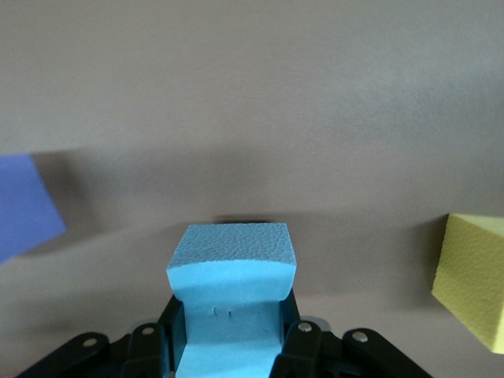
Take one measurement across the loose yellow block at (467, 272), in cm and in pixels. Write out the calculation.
Physical size ≈ 6.8 cm
Endpoints: (467, 215), (467, 328)
Size in the image = 328 - 215 = 113 px
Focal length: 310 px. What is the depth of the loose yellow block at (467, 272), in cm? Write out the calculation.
Distance from the camera = focal length * physical size / size in the image = 310 * 6.8 / 113 = 18.7 cm
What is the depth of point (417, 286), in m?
0.214
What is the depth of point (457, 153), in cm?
19.7
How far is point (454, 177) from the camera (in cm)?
20.0
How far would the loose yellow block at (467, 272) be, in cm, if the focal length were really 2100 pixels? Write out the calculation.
Distance from the camera = focal length * physical size / size in the image = 2100 * 6.8 / 113 = 126.4 cm
